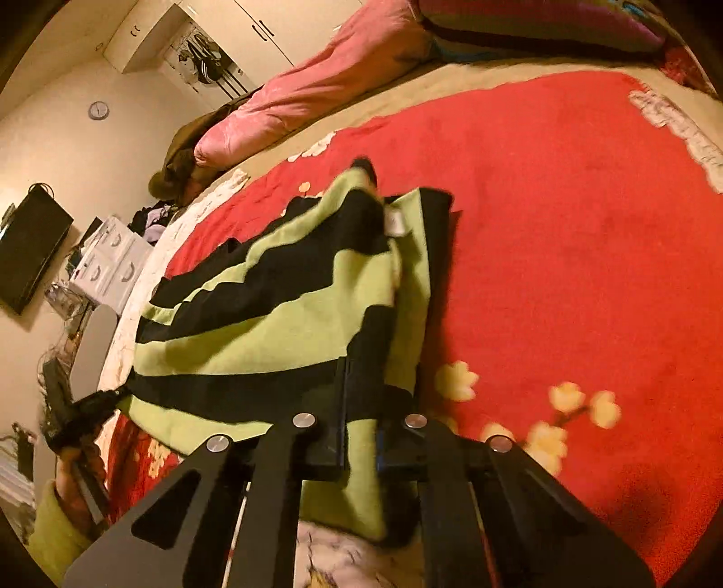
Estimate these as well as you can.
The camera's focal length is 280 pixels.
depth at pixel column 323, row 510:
78 millimetres.
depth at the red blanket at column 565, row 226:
130 millimetres.
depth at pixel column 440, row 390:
129 millimetres.
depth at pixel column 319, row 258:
165 millimetres.
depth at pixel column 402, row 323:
136 millimetres.
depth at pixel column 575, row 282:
113 millimetres.
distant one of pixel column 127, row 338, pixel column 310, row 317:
Pixel column 127, row 338.
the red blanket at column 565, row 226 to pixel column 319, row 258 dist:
154 millimetres.
